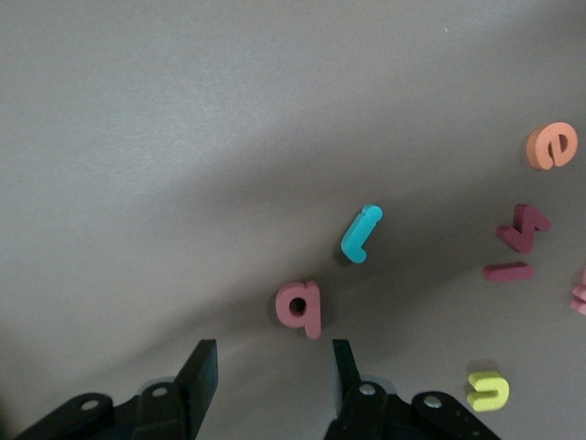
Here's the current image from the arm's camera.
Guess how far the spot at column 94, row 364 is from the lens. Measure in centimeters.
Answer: 20.2 centimeters
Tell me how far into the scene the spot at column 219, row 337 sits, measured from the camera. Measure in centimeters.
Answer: 20.7 centimeters
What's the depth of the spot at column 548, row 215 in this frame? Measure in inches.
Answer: 8.5 inches
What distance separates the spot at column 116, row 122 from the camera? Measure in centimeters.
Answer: 17.9 centimeters
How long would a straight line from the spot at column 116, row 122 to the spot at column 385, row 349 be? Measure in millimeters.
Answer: 200 millimeters
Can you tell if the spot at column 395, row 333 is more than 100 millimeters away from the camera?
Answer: yes
